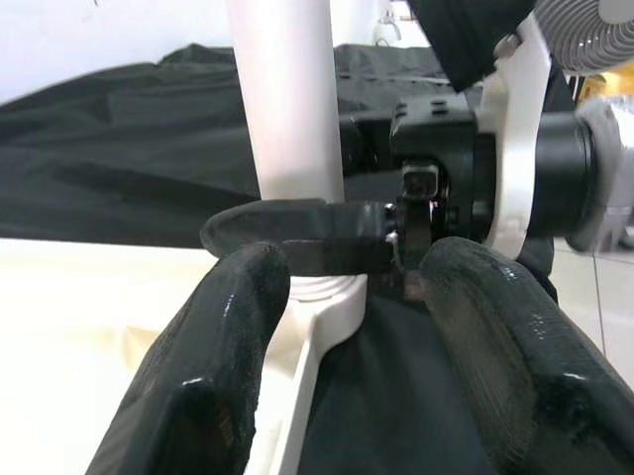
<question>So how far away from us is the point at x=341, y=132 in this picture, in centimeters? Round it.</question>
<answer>17 centimeters</answer>
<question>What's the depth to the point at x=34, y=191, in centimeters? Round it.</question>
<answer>33 centimeters</answer>
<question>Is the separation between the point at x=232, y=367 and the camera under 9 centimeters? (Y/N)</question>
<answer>Y</answer>
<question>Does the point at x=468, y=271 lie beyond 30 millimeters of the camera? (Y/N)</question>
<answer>Y</answer>
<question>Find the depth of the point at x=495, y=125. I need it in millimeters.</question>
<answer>128 millimeters</answer>
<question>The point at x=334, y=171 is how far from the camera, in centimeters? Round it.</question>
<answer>16 centimeters</answer>
